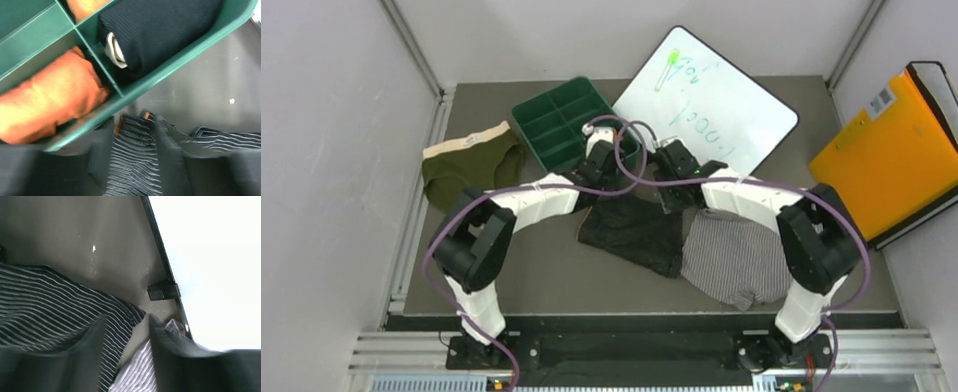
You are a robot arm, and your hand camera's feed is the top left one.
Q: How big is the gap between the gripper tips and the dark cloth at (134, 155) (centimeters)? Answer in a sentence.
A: The dark cloth at (134, 155) sits 4.7 centimeters from the gripper's fingertips.
